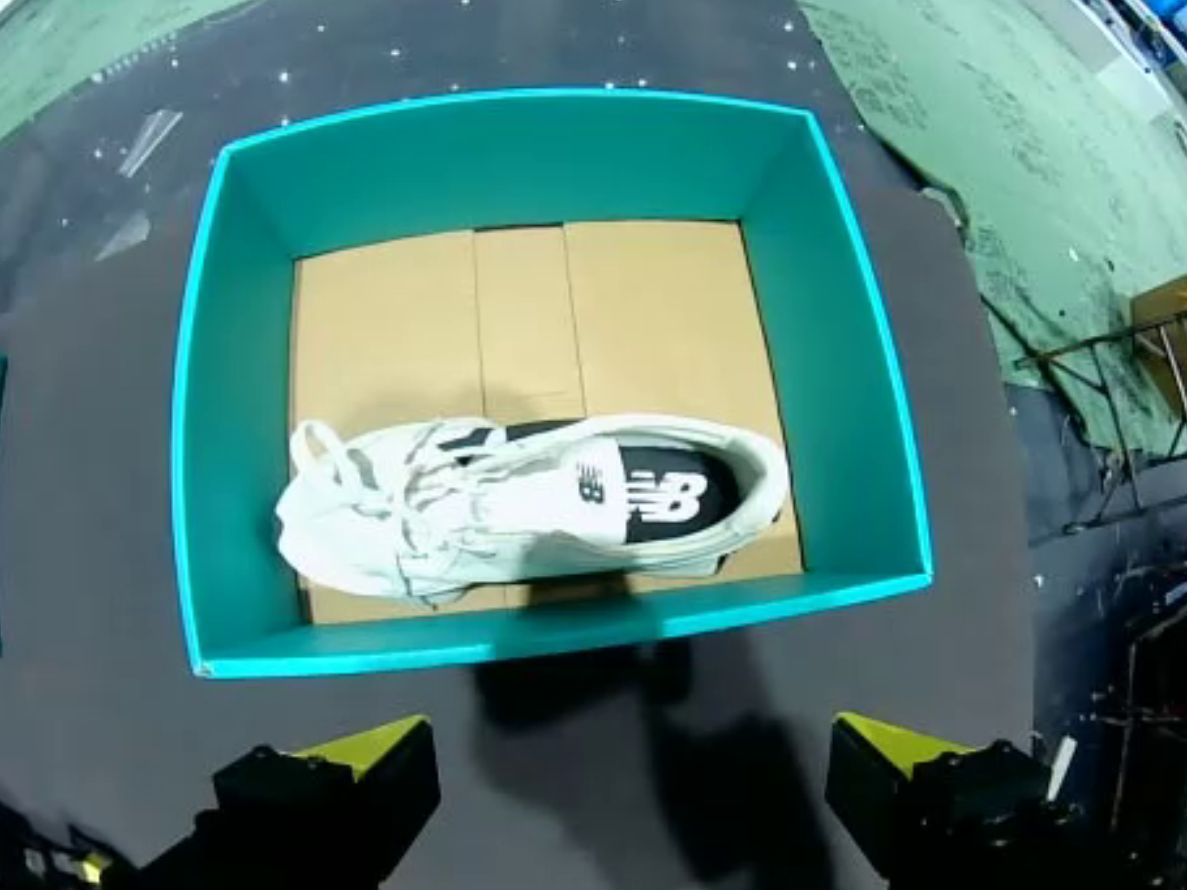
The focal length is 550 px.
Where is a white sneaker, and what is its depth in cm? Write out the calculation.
Location: (421, 512)
Edge pixels: (531, 428), (533, 579)
Size in pixels = sqrt((533 - 531)^2 + (579 - 428)^2) = 151 px
Real size: about 7.5 cm
Depth = focal length * real size / size in pixels = 550 * 7.5 / 151 = 27.3 cm
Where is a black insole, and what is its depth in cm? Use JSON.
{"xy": [682, 489], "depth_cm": 32.4}
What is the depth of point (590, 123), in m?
0.268
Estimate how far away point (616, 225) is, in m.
0.379
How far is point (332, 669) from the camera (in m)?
0.202
